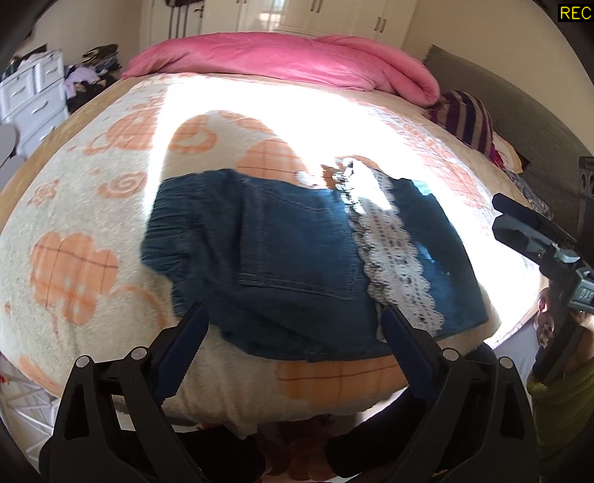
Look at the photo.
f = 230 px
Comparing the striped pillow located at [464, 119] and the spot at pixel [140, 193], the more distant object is the striped pillow located at [464, 119].
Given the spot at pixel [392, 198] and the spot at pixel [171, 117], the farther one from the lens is the spot at pixel [171, 117].
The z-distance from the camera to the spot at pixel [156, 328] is 140 mm.
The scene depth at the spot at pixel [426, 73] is 877 mm.
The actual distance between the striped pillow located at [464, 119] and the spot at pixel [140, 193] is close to 1312 mm.
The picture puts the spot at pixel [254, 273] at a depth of 141 mm.
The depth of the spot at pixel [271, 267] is 154 mm.
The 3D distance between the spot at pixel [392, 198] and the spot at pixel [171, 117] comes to 407 mm.
